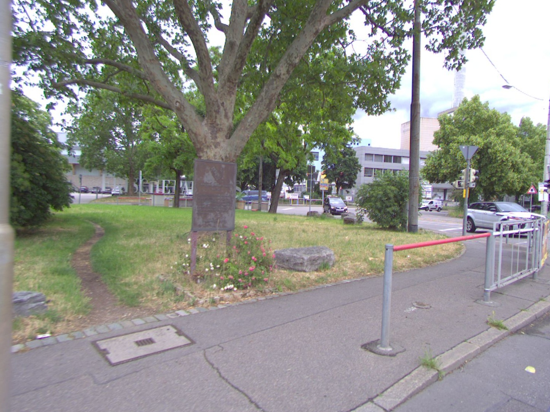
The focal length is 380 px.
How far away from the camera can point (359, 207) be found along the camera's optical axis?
17.5m

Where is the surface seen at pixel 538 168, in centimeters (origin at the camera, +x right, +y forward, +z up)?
(3652, 5217, 501)

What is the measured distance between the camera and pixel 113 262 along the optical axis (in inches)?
277

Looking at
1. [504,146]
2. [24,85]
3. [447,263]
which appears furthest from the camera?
[504,146]

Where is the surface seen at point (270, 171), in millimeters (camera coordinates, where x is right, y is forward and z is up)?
(-763, 57289, 5126)

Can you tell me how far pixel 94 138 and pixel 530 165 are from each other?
177 feet

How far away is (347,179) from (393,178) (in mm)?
44963

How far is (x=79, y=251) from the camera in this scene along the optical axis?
28.8 feet

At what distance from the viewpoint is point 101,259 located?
24.2 feet

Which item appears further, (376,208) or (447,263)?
(376,208)

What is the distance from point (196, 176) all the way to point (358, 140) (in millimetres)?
25811

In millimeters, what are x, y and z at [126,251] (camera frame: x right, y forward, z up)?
(-3096, 7870, -920)

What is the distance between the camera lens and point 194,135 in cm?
917

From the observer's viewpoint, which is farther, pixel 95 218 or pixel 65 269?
pixel 95 218

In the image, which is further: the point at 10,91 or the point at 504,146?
the point at 504,146

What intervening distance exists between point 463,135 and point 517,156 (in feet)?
19.8

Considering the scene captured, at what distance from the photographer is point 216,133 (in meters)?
9.41

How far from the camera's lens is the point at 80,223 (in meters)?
15.9

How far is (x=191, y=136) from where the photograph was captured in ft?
30.2

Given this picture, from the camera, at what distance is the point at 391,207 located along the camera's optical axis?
15.9 metres

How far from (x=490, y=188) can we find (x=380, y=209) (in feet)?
138

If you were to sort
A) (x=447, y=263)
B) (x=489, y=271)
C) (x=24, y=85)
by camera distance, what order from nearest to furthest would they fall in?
(x=24, y=85)
(x=489, y=271)
(x=447, y=263)

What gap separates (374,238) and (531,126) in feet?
184
